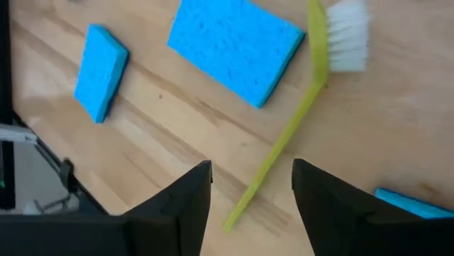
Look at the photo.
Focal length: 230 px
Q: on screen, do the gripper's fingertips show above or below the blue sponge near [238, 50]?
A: below
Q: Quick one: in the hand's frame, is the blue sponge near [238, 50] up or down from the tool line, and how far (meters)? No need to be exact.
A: up by 0.05
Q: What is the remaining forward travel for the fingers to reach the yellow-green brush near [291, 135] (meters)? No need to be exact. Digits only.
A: 0.07
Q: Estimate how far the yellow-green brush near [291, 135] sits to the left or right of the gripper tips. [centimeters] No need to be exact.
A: right by 4
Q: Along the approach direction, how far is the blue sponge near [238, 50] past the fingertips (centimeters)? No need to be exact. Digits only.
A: 9
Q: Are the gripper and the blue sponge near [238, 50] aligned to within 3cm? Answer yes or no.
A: no
